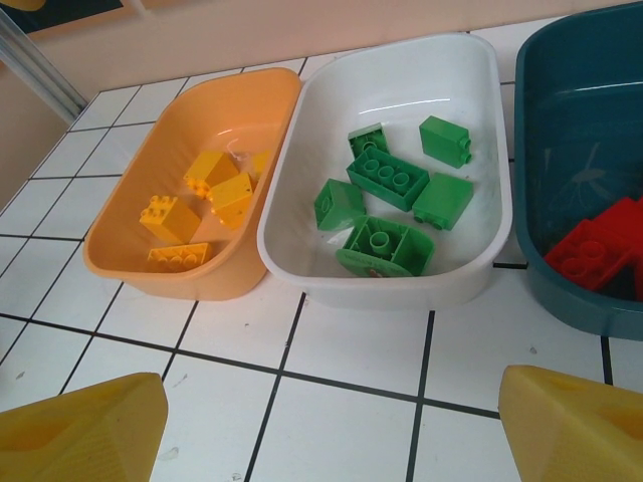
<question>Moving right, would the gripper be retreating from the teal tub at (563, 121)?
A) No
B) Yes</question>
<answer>A) No</answer>
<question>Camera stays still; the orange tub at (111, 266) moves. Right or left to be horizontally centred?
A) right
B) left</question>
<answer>A) right</answer>
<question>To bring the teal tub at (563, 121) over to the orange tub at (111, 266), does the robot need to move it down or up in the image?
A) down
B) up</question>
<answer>A) down</answer>
